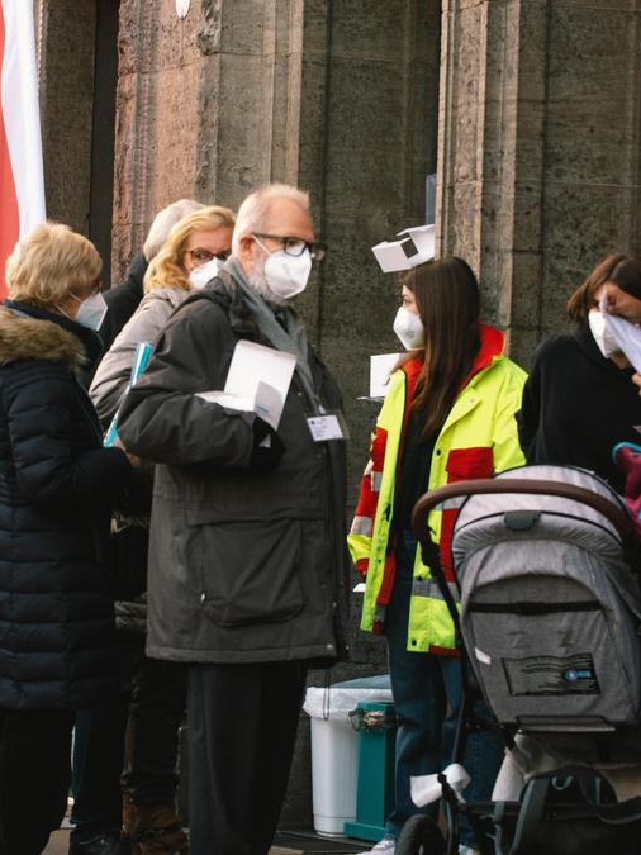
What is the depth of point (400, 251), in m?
19.845
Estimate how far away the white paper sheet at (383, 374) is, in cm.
1764.0
